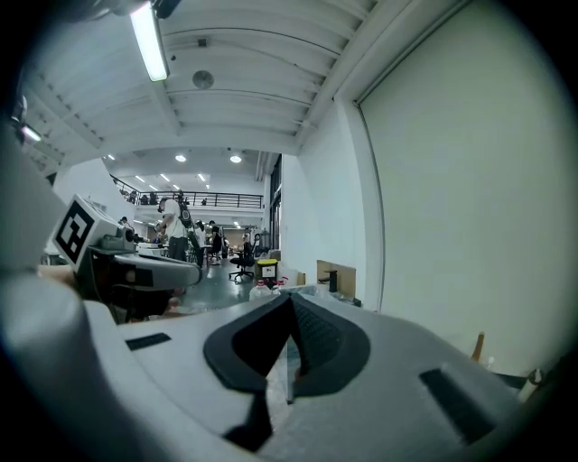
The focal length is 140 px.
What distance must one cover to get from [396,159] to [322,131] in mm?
1071

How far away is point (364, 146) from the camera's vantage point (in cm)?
97.9

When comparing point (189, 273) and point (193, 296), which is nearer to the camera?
point (189, 273)

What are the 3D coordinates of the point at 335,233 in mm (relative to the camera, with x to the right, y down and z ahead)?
(426, 72, 1212)

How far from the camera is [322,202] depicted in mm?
1463

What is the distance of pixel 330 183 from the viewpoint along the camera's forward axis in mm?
1318

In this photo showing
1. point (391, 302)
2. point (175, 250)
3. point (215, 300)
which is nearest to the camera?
point (391, 302)

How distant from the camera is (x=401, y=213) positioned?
0.753 meters

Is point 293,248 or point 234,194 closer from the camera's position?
point 293,248

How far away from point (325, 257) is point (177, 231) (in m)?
1.904

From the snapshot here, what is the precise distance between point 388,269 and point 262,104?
2.324 metres

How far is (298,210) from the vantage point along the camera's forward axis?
2210 millimetres

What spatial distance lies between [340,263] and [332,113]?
161.6cm

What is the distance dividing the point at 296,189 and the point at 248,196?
9.547ft

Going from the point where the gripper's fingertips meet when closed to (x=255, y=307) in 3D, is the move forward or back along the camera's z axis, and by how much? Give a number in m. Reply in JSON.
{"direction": "back", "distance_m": 0.026}

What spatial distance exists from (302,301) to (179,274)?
0.443 feet

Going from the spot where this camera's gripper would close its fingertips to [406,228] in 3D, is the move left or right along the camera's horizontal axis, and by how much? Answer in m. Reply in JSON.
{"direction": "right", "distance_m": 0.761}

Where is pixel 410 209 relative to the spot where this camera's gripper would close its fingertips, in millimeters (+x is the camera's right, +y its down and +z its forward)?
(776, -153, 583)

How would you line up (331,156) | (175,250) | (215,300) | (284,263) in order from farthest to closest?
(284,263)
(215,300)
(175,250)
(331,156)

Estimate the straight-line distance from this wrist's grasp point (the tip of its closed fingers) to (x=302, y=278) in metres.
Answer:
1.844

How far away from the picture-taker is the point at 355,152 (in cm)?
93.8

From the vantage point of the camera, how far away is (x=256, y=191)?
15.910 ft

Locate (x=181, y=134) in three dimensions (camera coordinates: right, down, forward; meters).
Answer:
(-1.711, -1.445, 1.571)

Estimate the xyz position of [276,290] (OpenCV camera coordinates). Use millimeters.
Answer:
(-108, 550, 1079)

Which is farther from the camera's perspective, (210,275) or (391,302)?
(210,275)

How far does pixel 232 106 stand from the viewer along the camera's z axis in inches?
55.91

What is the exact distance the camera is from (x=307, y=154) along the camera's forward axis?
1918 mm
